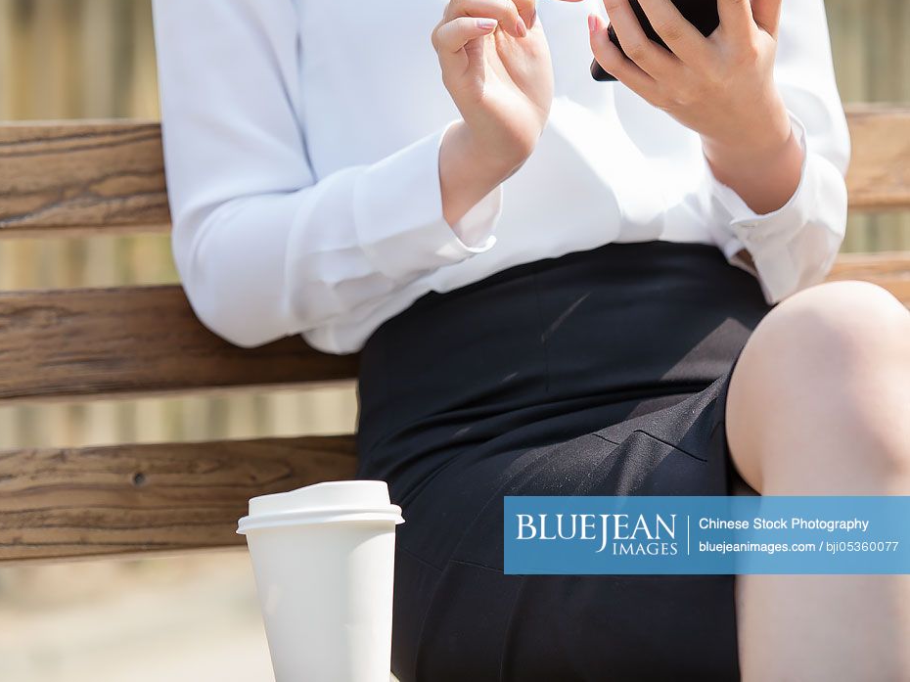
Let me know the depth of the coffee cup lid. Tell me briefly.
Answer:
Around 118.9 cm.
If you measured the coffee cup lid with a tape, what would you get along its longest side? Tell me briefly.
Answer:
Somewhere around 9.0 cm.
